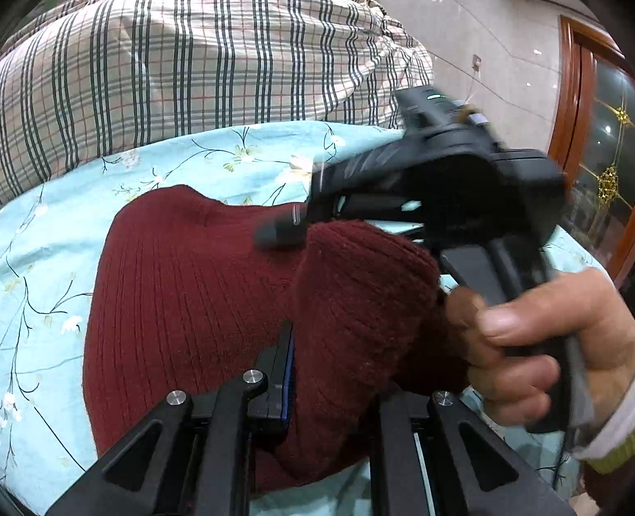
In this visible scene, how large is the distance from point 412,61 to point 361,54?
220 mm

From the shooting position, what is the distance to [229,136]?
39.0cm

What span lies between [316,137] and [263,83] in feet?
0.52

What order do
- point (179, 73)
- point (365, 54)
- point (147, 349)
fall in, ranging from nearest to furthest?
point (147, 349) → point (179, 73) → point (365, 54)

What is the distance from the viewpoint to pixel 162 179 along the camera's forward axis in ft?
1.02

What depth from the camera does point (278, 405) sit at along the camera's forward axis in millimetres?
64

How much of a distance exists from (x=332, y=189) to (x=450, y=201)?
0.04 meters

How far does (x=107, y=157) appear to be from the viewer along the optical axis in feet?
0.98

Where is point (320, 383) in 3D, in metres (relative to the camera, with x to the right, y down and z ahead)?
(0.001, 0.037, 0.068)

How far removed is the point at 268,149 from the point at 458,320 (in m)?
0.40

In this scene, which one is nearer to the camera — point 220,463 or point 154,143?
point 220,463

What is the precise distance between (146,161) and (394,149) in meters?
0.41

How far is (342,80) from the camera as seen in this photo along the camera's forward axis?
493 millimetres

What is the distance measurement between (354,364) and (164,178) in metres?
0.37

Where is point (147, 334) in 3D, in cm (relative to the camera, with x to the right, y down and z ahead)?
(-7.9, 3.5, 9.5)

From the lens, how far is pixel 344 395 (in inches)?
2.50

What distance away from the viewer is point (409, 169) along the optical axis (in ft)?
0.22

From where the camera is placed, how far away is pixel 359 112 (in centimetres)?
54.8

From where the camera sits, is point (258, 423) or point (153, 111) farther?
point (153, 111)

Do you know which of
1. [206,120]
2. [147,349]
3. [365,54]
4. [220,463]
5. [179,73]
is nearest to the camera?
[220,463]

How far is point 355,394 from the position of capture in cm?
6.3

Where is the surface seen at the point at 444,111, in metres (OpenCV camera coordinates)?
(0.061, -0.070, 0.095)

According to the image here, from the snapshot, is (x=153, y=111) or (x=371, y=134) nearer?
(x=153, y=111)
